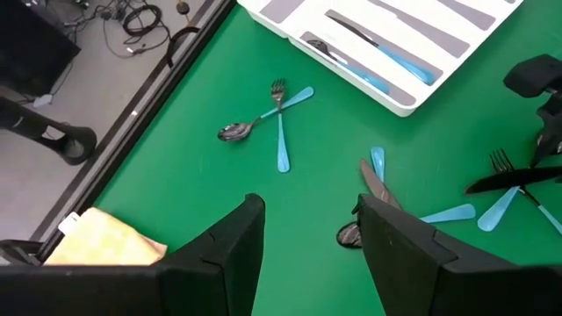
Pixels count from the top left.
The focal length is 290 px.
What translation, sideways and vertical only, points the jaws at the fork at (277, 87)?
Left by 0.8 inches, then up by 0.4 inches.
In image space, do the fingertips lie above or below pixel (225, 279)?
Above.
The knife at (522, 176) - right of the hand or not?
Yes.
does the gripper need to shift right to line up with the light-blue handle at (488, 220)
Yes.
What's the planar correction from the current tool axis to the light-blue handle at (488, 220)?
Right by 9.1 inches, then down by 4.9 inches.
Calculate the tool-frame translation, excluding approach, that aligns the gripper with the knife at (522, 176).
Right by 10.9 inches, then down by 3.1 inches.
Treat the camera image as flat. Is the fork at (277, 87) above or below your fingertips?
Above.
